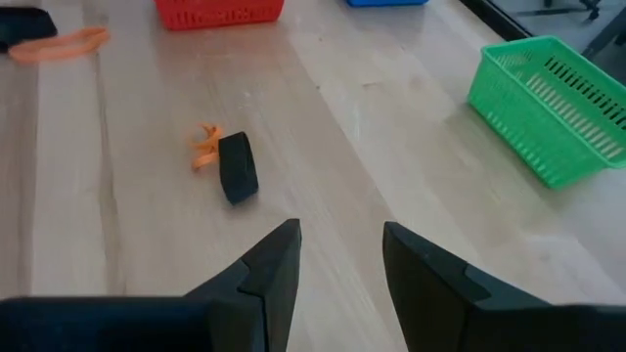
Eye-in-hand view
How should the gripper move sideways to get away from the green basket at pixel x=538, y=113: to the left or to the right?
Left.
Is the orange strip at pixel x=66, y=47 currently positioned right of the claw? Return a boolean.
False
Determine whether the red basket at pixel x=186, y=14 lies to the left or right of the gripper fingers in image coordinates.
Left.
Would the gripper's fingertips be short of the red basket at pixel x=186, y=14 after a 4 inches push forward? Return a boolean.
True
Against the red basket at pixel x=186, y=14, is the green basket at pixel x=538, y=113 down or up in the picture?
Down.
If the gripper travels 3 inches the way it's pointing, do its fingertips pass the point level with the green basket at pixel x=538, y=113? Return a boolean.
False
